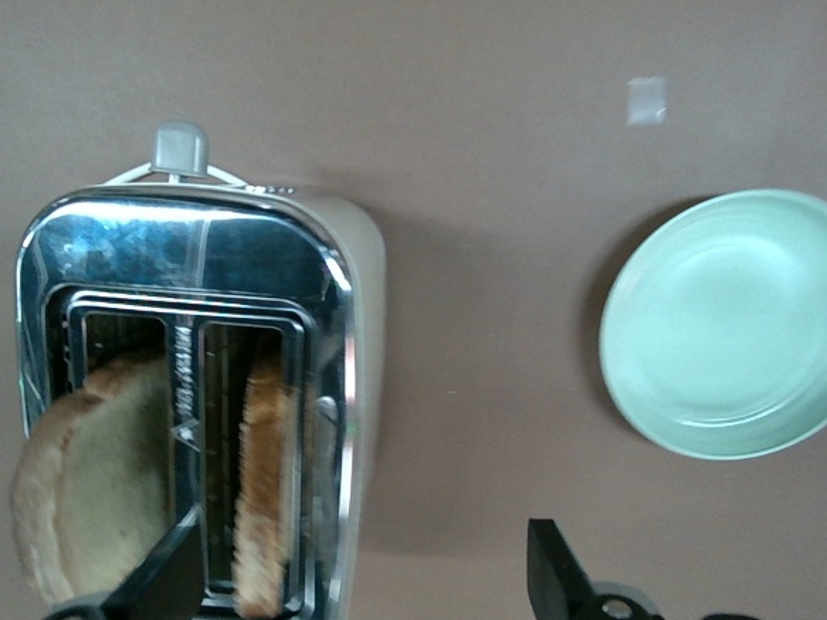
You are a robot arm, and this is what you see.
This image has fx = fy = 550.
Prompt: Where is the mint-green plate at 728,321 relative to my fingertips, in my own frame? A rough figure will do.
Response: 10 inches to the right; 2 inches up; 10 inches forward

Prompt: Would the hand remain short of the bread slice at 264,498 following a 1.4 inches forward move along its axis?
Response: Yep

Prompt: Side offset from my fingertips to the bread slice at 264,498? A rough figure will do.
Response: 2 inches to the left

